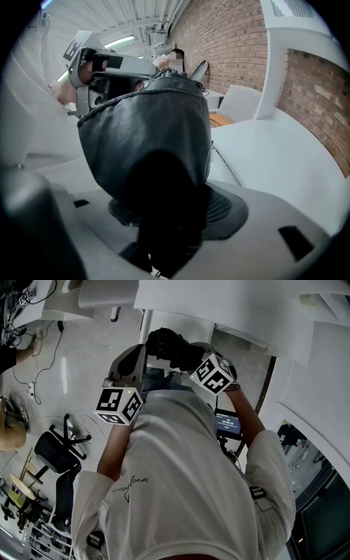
Let me know whether the point at (241, 77) is farther from the camera than 27 centimeters. yes
Let me know whether the point at (248, 121) is farther from the camera than 60 centimeters. no
Let me know whether the point at (213, 134) is farther from the camera than 10 centimeters. yes
